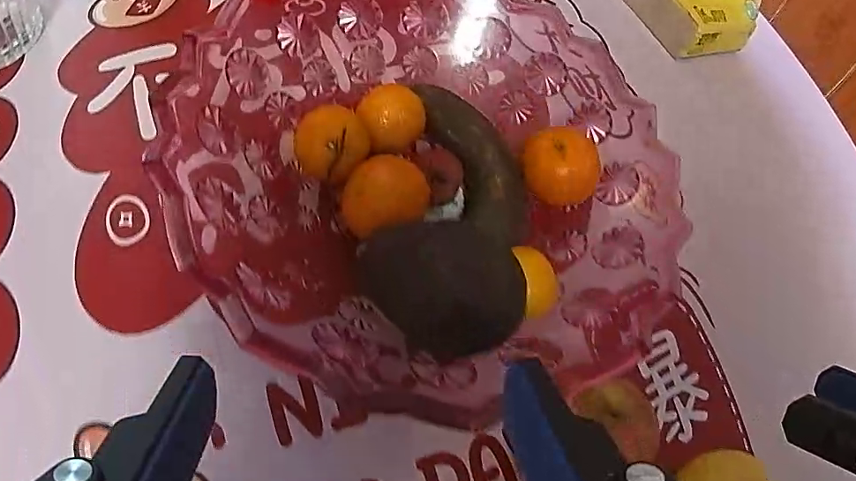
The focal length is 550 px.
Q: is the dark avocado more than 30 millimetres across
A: yes
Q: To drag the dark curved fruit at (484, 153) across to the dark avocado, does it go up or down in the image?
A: down
